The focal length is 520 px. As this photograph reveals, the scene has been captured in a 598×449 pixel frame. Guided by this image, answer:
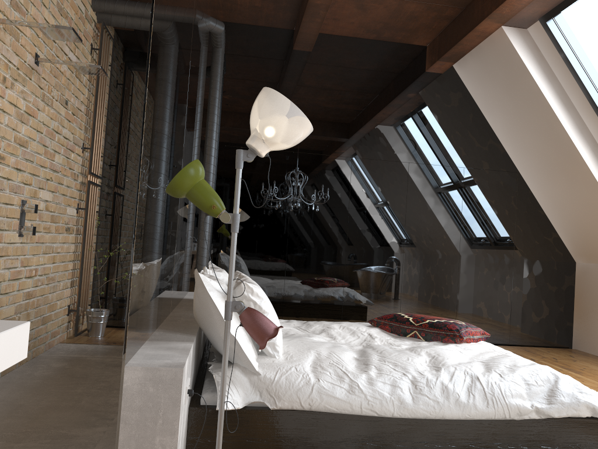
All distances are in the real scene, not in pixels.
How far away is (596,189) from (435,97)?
77.1 inches

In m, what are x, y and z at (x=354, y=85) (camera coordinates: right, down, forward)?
(0.62, -1.57, 5.83)

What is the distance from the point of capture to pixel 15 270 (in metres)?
3.42

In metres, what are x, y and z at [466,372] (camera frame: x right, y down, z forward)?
(0.86, 0.76, 2.65)

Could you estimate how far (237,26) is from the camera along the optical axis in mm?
5681

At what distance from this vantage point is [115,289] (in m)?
5.42

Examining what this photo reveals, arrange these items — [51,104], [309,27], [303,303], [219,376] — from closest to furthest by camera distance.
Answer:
[219,376], [51,104], [309,27], [303,303]

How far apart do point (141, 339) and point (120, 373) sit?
164 centimetres

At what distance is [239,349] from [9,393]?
1.57m

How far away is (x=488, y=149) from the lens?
601 cm

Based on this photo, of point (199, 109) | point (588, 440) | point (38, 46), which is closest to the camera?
point (588, 440)

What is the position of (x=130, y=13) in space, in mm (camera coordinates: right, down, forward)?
(-1531, -1919, 4707)

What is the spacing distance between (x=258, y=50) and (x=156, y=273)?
3.89m

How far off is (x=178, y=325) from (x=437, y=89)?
4.42m

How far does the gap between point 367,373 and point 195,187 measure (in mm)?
1267

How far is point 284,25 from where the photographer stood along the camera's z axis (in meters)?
5.66

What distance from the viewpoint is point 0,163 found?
10.2ft

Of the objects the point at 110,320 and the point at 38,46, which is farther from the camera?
the point at 110,320

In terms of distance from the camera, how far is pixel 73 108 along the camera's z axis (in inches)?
171

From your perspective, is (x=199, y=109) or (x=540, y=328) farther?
(x=540, y=328)

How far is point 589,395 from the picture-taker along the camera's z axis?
259 centimetres

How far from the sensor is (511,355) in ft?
10.3
